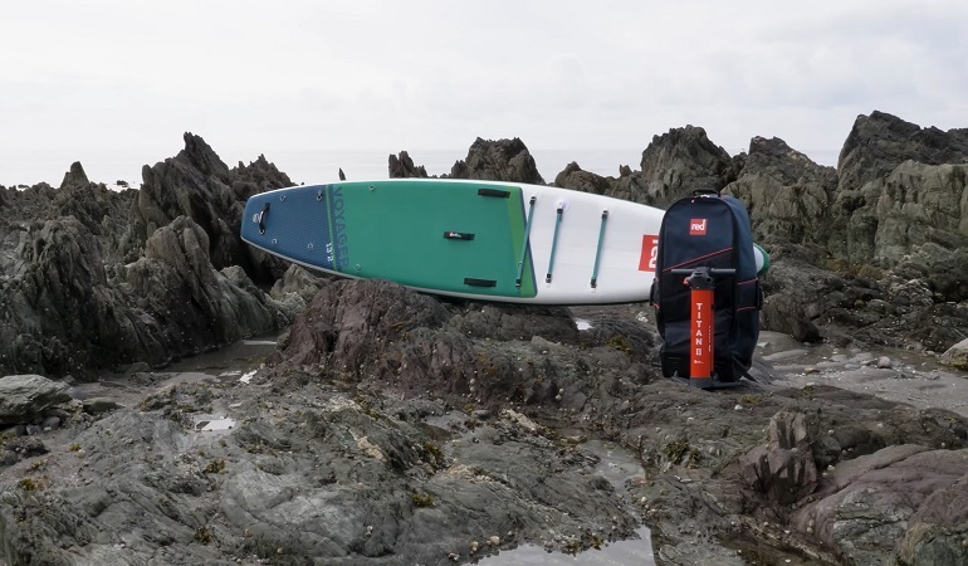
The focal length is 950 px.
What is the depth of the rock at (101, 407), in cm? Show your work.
Edge pixels: (83, 411), (120, 405)
True size ≈ 30.8 cm
Size in pixels = √((120 - 83)² + (411 - 405)²) = 37 px
Distance = focal length × true size / size in pixels = 950 × 30.8 / 37 = 790.8 cm
